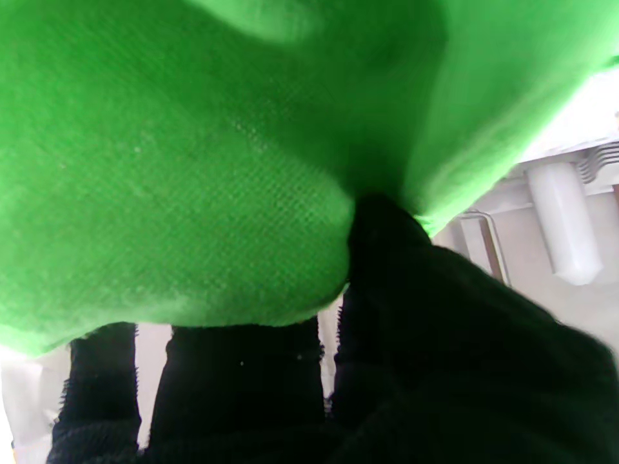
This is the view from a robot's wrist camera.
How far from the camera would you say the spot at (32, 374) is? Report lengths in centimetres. Approx. 41.2 centimetres.
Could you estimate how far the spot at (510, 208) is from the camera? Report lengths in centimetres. Approx. 51.7 centimetres.
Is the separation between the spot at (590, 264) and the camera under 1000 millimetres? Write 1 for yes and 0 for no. 1
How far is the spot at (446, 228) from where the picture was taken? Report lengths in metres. Approx. 0.525 metres.
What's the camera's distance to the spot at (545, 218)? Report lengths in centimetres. Approx. 50.8 centimetres.
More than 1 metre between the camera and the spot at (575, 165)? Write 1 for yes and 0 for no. 0
